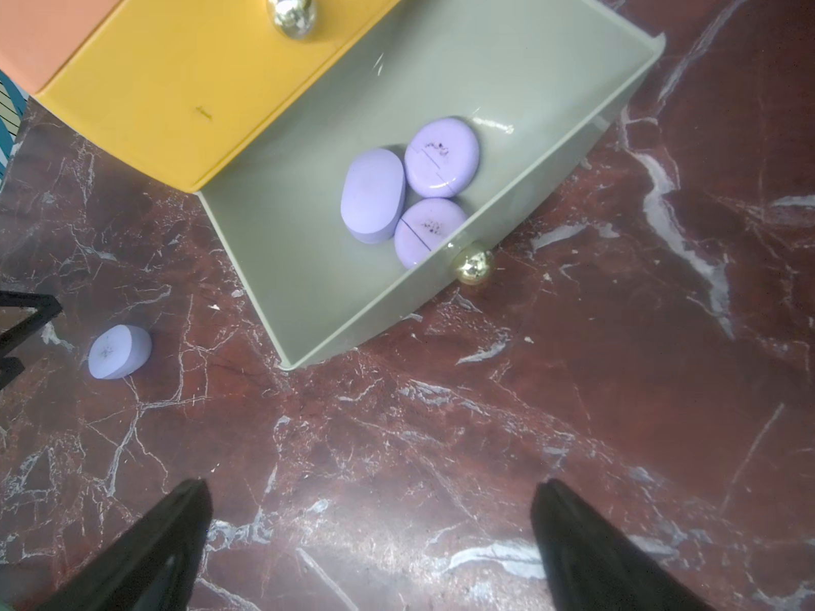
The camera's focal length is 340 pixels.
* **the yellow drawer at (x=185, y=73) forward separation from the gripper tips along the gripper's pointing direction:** 12.3 centimeters
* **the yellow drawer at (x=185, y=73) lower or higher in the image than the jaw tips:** Higher
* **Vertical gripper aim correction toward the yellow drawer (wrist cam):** Up
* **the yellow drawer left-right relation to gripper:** Left
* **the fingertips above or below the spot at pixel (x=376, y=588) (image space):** Above
